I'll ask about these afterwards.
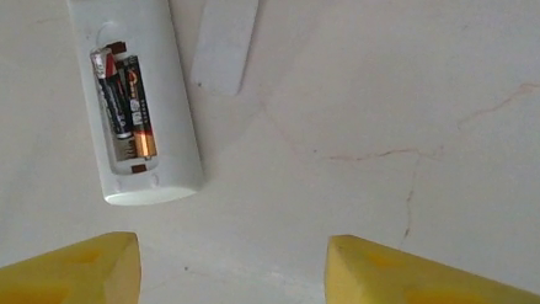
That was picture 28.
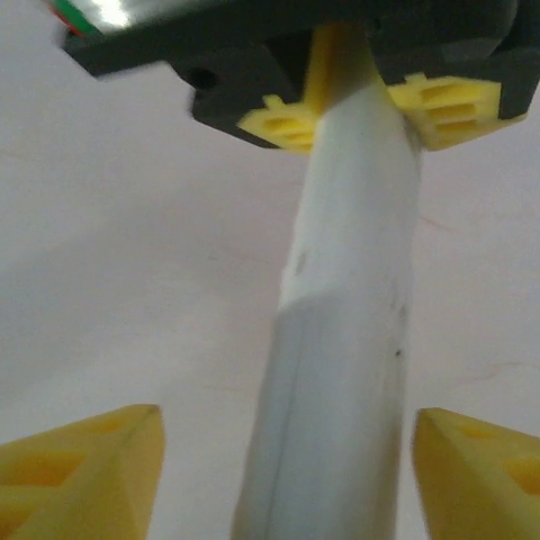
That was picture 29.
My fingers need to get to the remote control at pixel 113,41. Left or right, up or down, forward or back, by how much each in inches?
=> 1.1 inches to the left, then 2.9 inches up, then 0.4 inches forward
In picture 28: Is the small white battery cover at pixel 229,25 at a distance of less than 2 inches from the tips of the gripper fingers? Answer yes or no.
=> no
